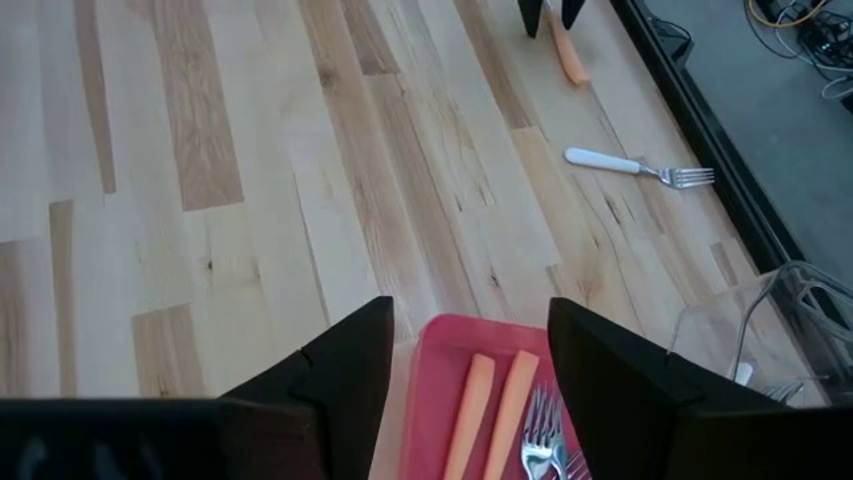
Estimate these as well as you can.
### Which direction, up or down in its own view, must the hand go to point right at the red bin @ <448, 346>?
down

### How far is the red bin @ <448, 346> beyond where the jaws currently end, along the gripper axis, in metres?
0.201

